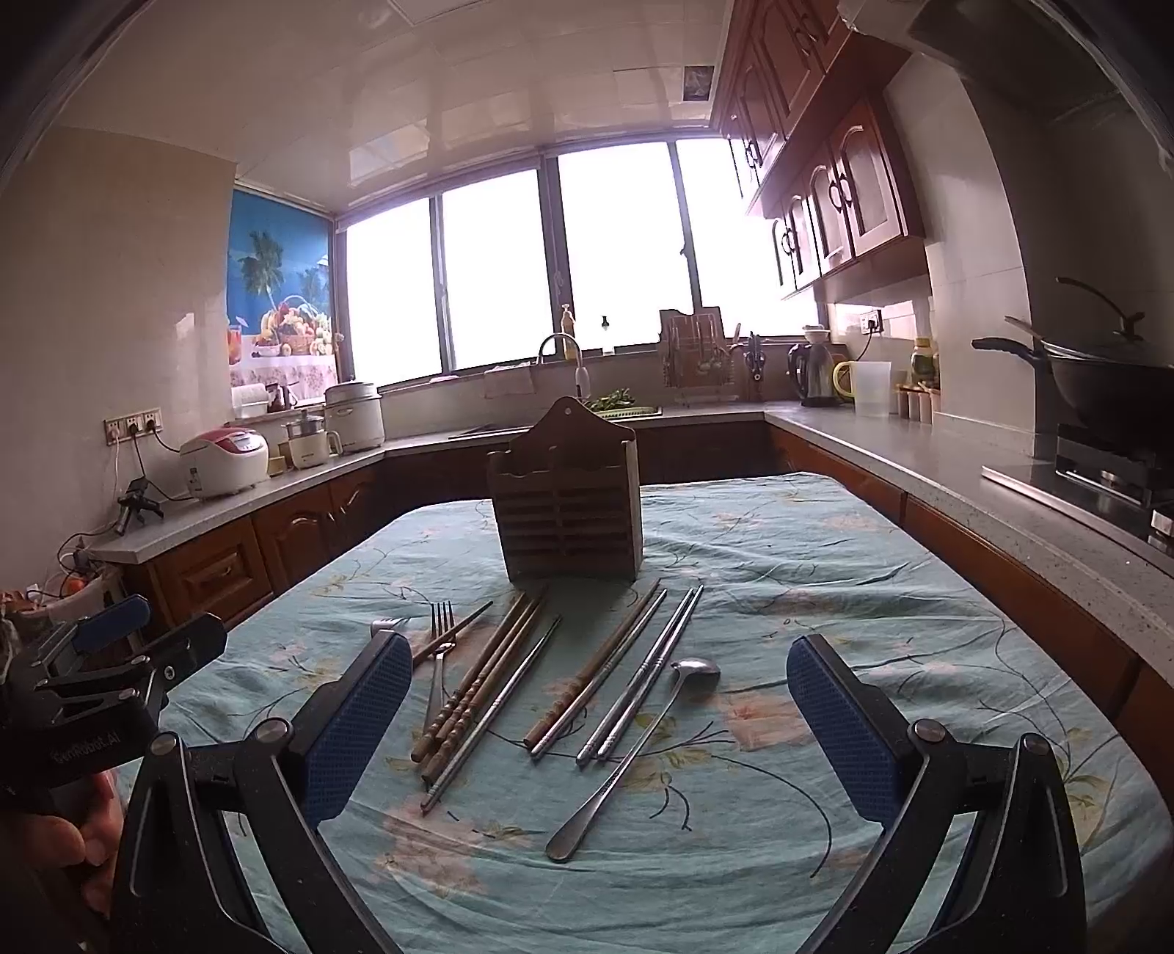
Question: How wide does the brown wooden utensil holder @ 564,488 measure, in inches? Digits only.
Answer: 5.5

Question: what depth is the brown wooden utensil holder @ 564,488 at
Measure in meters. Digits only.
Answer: 0.408

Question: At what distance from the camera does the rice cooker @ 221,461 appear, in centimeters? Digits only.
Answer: 94.8

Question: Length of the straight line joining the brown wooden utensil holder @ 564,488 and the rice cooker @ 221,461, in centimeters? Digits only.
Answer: 116.5

